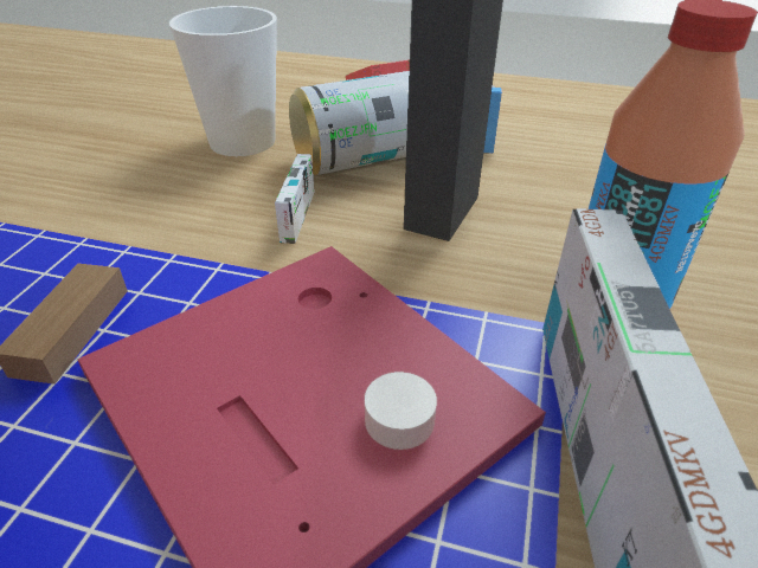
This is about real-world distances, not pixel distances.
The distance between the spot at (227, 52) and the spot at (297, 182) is 12.2 cm.
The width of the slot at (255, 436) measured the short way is 1.2 cm.
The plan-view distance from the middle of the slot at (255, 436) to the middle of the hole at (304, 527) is 4.8 cm.
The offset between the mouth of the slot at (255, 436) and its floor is 0.4 cm.
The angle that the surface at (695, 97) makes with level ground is 65 degrees.
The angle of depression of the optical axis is 39 degrees.
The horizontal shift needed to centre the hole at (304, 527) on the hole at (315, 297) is 13.5 cm.
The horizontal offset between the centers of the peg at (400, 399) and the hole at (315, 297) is 9.6 cm.
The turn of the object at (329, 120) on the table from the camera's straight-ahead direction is 66 degrees.
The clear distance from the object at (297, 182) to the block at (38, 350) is 9.9 cm.
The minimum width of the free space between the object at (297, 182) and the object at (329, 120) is 0.6 cm.
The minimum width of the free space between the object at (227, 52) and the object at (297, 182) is 7.3 cm.
